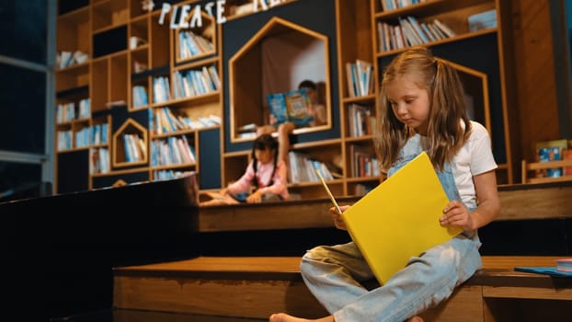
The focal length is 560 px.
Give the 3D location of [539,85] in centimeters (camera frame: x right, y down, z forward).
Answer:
(174, -52, 387)

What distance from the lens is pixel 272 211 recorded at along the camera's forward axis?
2.88m

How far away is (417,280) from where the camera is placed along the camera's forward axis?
154 centimetres

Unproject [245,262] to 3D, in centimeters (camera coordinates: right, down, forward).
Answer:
(-18, 47, 258)

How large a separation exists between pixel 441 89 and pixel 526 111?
2.53m

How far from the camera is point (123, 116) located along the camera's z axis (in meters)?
5.91

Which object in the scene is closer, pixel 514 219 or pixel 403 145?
pixel 403 145

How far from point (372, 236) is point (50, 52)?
6298 millimetres

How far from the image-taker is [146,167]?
564 centimetres

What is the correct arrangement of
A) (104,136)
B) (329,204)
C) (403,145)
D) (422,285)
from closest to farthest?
(422,285) < (403,145) < (329,204) < (104,136)

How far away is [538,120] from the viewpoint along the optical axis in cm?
386

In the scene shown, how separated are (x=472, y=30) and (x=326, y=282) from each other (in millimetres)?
2840

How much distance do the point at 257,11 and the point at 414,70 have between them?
11.6 feet

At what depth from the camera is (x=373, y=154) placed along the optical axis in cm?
446

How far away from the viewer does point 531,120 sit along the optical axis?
3.88 metres

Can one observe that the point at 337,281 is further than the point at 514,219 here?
No

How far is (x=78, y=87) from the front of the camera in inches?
252

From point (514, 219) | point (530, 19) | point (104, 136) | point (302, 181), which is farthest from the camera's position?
point (104, 136)

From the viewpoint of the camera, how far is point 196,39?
5.41 metres

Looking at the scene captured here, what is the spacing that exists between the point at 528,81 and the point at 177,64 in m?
3.15

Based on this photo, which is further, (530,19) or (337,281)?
(530,19)

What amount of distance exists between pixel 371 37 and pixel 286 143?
1.13 metres

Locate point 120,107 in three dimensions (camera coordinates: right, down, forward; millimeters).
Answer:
(-1752, -571, 5969)
